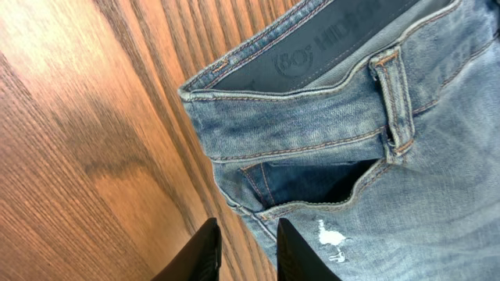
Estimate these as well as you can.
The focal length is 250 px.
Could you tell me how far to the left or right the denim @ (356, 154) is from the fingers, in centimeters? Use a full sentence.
The side offset from the fingertips to the denim @ (356, 154) works out to 6.9 cm to the right.
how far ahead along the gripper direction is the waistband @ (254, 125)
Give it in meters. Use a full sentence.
The remaining forward travel before the fingers are even with the waistband @ (254, 125) is 0.071 m.
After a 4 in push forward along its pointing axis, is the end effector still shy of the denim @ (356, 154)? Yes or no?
no
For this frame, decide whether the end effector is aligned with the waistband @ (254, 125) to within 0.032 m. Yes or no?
yes
